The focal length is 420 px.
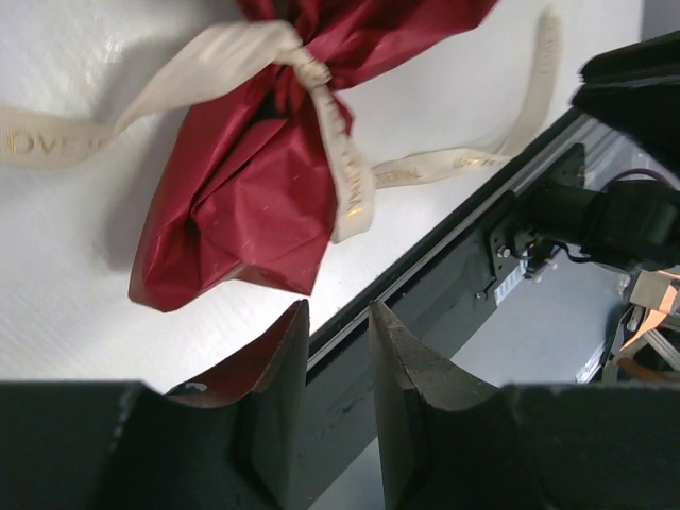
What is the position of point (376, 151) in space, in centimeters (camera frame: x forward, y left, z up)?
(31.1, -2.6, 8.4)

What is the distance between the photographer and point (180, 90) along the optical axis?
7.25 inches

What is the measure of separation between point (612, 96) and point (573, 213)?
0.277 m

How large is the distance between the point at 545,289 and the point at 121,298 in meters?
0.540

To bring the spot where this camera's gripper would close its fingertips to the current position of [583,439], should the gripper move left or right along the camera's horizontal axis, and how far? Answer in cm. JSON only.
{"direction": "right", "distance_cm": 1.9}

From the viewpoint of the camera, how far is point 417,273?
0.407m

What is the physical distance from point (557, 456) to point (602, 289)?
83.7cm

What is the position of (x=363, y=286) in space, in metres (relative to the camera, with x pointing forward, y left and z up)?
(0.361, -0.019, -0.020)

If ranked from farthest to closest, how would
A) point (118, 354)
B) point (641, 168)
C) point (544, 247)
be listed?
point (641, 168) > point (544, 247) > point (118, 354)

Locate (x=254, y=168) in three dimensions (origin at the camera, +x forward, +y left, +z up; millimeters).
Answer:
(193, 41, 44)

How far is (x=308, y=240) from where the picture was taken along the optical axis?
0.241 m

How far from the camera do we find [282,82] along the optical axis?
190 millimetres

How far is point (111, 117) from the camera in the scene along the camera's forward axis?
0.674 feet

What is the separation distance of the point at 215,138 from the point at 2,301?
0.446 ft

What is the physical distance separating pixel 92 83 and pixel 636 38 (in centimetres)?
62.3

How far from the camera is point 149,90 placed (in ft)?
0.600

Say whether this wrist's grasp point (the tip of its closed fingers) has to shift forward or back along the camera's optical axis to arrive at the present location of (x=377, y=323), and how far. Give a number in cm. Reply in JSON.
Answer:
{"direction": "back", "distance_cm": 3.1}

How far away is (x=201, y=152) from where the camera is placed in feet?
0.632

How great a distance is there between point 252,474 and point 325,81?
18.5cm

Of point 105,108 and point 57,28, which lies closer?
point 57,28

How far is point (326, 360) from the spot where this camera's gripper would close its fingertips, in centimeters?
22.4

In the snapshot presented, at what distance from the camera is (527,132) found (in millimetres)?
435

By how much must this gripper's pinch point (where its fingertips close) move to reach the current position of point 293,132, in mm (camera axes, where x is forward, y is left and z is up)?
(44, 21, 78)

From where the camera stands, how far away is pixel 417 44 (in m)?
0.212

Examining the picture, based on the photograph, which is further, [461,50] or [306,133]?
[461,50]

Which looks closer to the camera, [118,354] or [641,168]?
[118,354]

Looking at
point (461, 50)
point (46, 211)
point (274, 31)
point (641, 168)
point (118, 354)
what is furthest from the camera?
point (641, 168)
